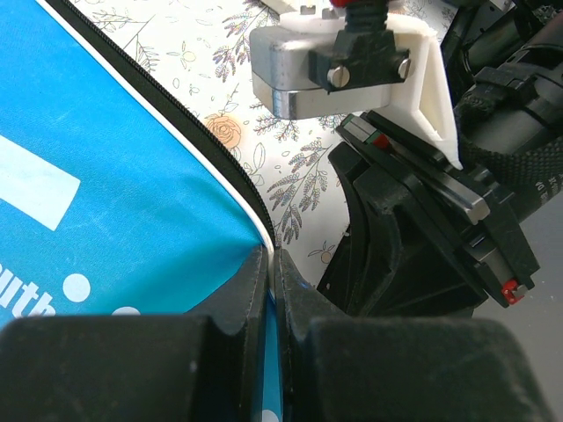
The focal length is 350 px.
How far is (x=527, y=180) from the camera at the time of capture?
0.129 m

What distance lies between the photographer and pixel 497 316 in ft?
0.906

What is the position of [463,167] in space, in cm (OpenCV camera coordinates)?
(6.7, -1.6, 12.1)

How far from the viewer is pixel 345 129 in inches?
6.06

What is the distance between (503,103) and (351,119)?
0.195 ft

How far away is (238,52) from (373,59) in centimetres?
20.1

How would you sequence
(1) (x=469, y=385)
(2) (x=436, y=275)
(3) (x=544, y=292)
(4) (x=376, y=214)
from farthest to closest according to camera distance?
(3) (x=544, y=292) > (2) (x=436, y=275) > (4) (x=376, y=214) > (1) (x=469, y=385)

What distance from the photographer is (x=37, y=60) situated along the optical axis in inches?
5.59

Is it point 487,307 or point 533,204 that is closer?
point 533,204

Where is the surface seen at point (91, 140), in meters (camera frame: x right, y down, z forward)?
(-0.075, -0.030, 0.140)

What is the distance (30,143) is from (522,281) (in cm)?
22.0

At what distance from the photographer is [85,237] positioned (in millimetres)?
142

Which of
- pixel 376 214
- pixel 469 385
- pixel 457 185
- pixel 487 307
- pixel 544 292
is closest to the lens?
pixel 469 385

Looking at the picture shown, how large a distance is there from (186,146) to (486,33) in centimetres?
31.8

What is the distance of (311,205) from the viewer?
0.825 ft

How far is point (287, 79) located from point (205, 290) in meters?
0.091

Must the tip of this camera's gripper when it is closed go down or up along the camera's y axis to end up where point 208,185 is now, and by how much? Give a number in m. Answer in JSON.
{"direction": "up", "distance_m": 0.029}

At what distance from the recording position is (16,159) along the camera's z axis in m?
0.144

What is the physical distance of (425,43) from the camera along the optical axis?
0.314ft

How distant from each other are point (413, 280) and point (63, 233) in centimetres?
15.6

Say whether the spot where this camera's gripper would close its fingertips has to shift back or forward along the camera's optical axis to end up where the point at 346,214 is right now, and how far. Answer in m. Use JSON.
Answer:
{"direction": "forward", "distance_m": 0.109}

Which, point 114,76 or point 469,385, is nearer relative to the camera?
point 469,385

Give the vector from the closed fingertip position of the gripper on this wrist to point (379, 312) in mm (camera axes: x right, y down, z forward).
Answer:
(55, 32, 27)

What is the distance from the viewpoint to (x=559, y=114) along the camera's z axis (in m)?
0.125

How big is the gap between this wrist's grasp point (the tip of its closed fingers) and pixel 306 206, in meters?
0.106

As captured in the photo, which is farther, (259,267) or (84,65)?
(84,65)

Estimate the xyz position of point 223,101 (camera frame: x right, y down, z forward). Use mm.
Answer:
(-38, -82, 252)
